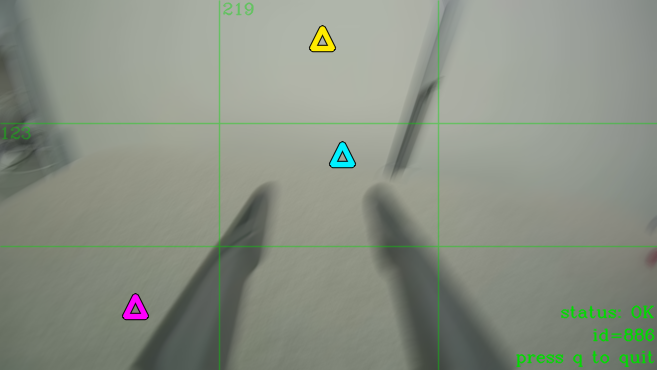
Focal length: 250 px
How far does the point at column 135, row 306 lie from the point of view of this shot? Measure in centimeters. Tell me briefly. About 18.5 cm from the camera.
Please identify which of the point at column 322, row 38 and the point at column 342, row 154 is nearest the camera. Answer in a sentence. The point at column 322, row 38 is nearer.
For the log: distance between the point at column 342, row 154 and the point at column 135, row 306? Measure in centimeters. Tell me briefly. Straight line: 61.6 cm.
